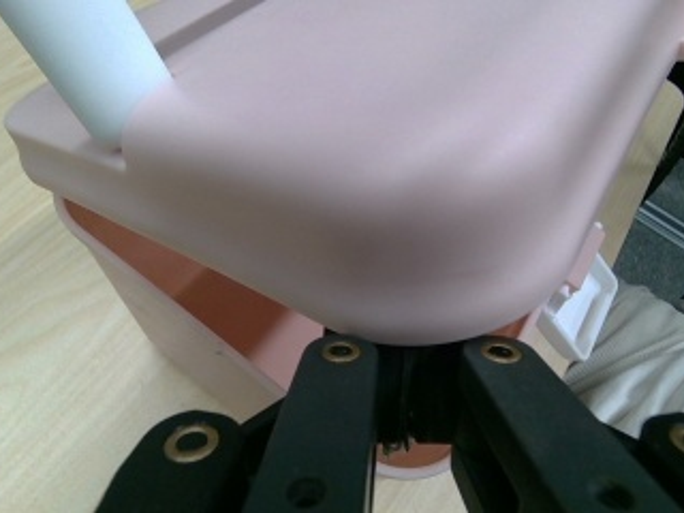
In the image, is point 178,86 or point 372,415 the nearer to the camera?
point 372,415

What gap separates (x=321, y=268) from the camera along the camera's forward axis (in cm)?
7.8

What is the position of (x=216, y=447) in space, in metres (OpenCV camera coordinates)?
(-0.016, 0.024, 0.058)

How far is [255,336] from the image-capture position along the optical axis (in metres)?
0.270

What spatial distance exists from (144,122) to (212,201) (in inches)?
0.77

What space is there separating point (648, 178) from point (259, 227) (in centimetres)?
42.0

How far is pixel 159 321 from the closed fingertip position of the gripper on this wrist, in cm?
11.6

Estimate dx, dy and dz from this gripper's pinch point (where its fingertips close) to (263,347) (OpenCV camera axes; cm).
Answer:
(-5.7, 4.5, 15.6)

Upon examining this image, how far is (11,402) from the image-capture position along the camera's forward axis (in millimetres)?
233

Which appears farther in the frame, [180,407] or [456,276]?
[180,407]

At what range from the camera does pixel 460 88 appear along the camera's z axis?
7.9cm

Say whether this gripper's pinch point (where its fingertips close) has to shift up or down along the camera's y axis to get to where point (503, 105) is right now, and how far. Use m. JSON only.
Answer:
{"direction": "up", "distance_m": 0.032}

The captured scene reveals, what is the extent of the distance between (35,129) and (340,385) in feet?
0.333

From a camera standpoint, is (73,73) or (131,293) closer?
(73,73)

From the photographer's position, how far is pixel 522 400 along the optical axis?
6.2 centimetres

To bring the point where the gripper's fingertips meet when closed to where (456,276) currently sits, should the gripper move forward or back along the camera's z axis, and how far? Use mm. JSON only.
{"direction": "back", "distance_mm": 40}

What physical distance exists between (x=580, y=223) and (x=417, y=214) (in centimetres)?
4.0

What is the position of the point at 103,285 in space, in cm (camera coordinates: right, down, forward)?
(-13.8, 1.7, 27.0)

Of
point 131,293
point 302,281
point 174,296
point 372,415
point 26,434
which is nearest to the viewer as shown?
point 372,415

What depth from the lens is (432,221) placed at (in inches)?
2.66

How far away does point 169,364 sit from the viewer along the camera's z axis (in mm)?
253

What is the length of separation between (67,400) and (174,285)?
7.9 cm

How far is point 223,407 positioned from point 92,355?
2.99 inches

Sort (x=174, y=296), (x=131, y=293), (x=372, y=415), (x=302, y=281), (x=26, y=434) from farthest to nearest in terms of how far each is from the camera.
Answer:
1. (x=174, y=296)
2. (x=26, y=434)
3. (x=131, y=293)
4. (x=302, y=281)
5. (x=372, y=415)

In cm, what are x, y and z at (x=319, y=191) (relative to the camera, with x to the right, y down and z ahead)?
(-0.3, -1.0, 7.0)

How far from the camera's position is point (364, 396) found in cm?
6.4

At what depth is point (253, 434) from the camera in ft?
0.218
